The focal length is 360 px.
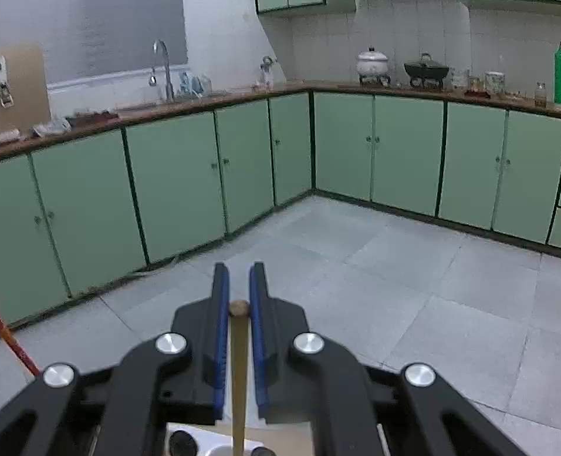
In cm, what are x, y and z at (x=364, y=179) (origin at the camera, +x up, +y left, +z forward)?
(31.4, -56.4, 235.1)

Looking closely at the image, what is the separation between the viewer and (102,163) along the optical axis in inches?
54.72

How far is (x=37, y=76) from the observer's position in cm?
122.2

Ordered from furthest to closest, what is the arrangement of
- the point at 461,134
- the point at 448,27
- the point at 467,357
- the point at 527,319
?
the point at 448,27 → the point at 461,134 → the point at 527,319 → the point at 467,357

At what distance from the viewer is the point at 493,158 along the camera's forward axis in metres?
1.707

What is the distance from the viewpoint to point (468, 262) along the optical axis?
1710mm

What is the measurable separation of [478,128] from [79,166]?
78.46 inches

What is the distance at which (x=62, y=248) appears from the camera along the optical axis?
1.350 metres

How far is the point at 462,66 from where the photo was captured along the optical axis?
2.041 metres

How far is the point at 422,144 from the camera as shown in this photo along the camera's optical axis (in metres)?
1.972

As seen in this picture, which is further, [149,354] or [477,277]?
[477,277]

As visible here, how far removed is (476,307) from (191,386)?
163.6 centimetres

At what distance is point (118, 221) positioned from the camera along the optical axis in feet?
5.021

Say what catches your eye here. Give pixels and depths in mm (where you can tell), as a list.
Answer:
- red chopstick (16,345)
- dark spoon (181,448): 323 mm
- plain wooden chopstick (239,389)

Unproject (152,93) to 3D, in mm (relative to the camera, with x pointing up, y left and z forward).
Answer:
(829, 791, 2021)

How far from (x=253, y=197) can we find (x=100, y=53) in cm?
126.3

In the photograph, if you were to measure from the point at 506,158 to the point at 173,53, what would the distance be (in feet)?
6.914

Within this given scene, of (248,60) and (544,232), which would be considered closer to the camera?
(544,232)
